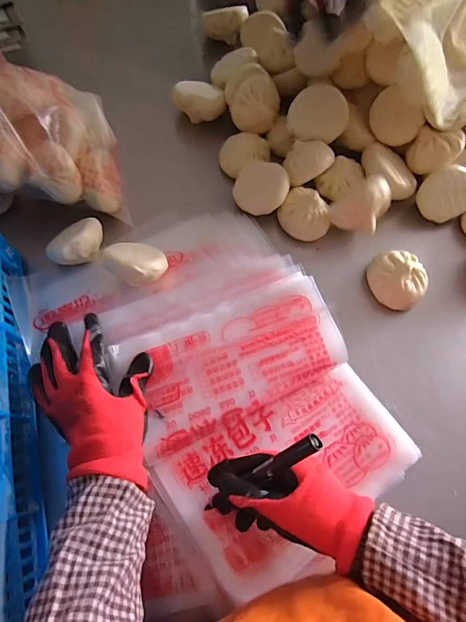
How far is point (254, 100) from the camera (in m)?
0.57
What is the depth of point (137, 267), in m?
0.48
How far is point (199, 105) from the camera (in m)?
0.60
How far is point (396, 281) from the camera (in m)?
0.50
